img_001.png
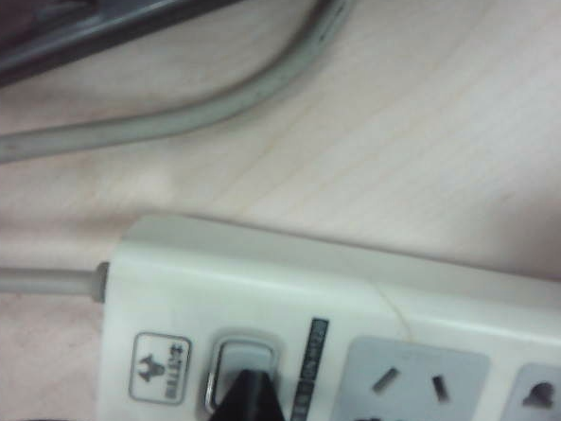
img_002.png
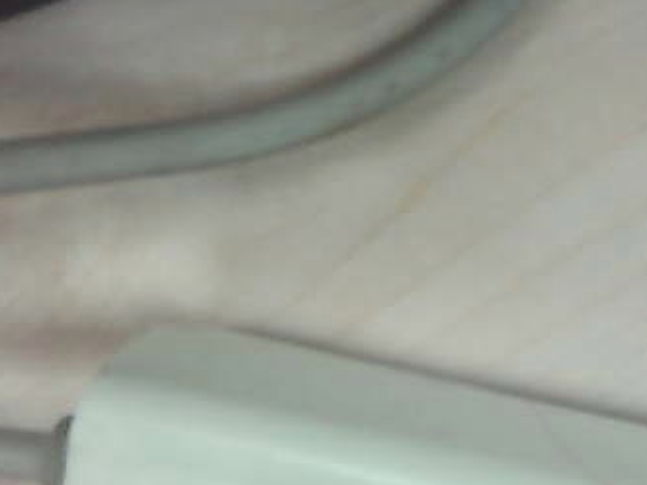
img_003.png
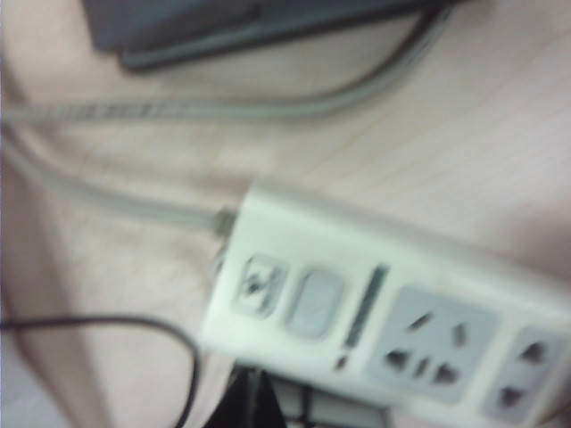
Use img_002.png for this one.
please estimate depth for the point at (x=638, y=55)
10.9 centimeters

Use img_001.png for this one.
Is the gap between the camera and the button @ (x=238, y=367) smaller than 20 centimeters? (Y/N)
Y

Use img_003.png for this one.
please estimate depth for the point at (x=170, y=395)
17.7 centimeters

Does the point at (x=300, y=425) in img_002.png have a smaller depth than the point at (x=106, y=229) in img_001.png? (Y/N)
Y

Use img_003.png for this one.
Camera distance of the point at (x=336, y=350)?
13.2 centimeters

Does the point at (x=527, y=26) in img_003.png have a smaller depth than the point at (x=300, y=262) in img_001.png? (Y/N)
N

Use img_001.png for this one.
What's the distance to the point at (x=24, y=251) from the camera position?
12.2 centimeters

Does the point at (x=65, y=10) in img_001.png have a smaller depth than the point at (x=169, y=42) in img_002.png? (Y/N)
Y

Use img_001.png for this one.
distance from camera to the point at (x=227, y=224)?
12.1 centimeters

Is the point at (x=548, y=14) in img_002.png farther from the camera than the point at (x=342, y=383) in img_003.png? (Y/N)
N

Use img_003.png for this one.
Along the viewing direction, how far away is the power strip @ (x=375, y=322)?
12.9 centimeters

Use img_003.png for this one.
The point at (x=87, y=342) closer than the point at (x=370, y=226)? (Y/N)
N

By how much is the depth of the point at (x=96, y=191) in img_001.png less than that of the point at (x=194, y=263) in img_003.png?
4.5 centimeters

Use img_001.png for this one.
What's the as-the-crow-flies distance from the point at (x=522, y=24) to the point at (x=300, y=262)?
8.2 centimeters

